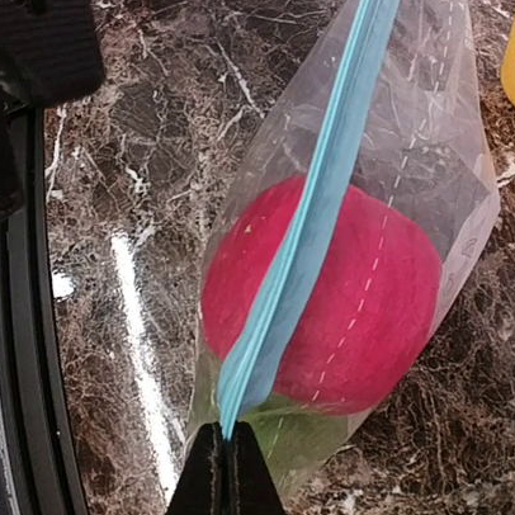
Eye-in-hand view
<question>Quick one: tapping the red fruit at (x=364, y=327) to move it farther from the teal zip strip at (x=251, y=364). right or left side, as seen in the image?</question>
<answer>left</answer>
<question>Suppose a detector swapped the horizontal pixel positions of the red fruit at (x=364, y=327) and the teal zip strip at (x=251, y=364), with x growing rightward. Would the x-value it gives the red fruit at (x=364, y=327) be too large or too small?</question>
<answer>too small</answer>
